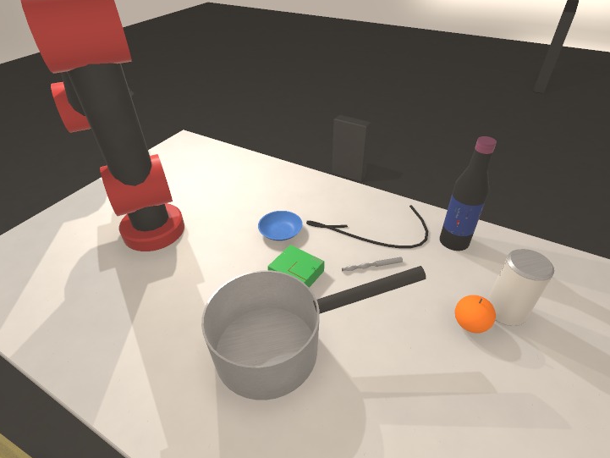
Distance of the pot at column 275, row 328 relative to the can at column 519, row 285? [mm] 388
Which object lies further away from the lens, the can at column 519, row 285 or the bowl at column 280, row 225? bowl
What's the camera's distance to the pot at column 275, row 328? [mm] 650
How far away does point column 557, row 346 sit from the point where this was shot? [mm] 622
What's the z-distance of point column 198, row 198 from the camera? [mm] 936
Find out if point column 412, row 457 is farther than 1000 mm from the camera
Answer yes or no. No.
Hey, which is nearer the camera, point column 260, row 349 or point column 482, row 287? point column 260, row 349
